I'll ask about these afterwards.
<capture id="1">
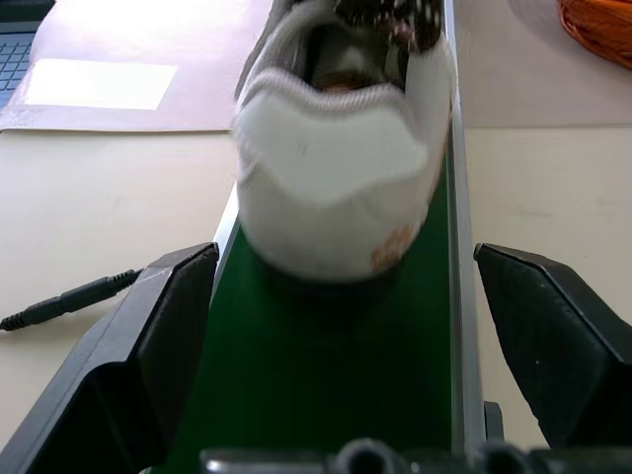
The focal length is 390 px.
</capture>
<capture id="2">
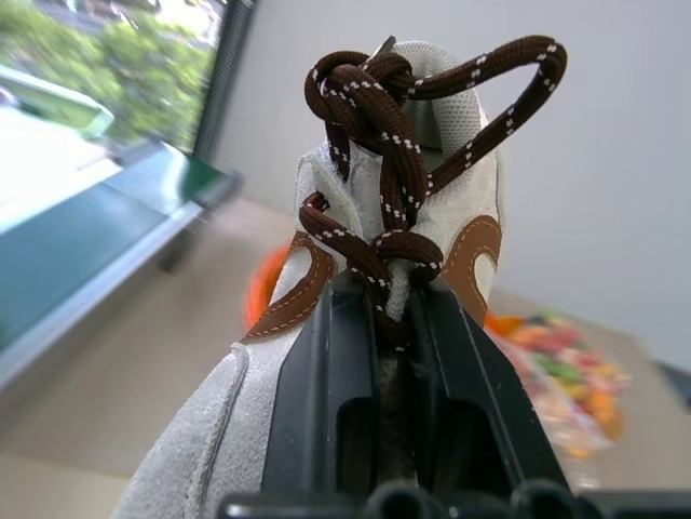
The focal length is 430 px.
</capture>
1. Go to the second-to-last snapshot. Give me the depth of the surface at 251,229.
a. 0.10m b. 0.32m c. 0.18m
a
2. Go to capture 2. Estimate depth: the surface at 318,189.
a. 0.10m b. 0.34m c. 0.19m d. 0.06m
a
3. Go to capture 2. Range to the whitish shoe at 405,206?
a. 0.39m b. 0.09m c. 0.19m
b
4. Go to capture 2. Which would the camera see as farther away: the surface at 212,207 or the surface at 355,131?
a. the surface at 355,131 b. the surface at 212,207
b
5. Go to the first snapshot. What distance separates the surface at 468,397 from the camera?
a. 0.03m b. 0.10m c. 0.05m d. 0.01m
b
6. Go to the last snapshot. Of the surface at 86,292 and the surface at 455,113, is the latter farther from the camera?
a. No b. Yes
a
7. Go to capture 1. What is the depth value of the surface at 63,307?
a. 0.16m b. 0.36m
a
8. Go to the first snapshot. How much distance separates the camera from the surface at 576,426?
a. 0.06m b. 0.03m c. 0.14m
a
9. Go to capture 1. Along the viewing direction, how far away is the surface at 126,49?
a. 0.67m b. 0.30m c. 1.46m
b
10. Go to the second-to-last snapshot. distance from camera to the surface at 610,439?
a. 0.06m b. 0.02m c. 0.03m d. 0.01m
a
